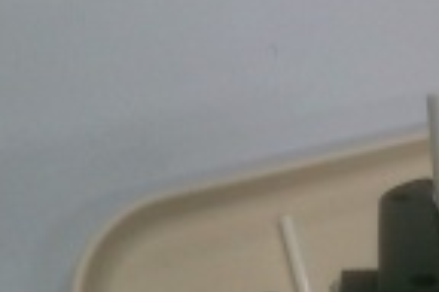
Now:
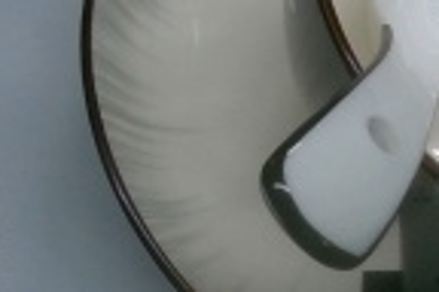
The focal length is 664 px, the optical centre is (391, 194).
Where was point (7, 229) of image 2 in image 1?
out of view
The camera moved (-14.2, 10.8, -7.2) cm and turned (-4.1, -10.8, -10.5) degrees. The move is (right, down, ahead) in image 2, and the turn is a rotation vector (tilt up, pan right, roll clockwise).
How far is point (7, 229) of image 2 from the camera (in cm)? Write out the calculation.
Match in image 1: out of view, so can't triangulate
Depth ≈ 15.5 cm
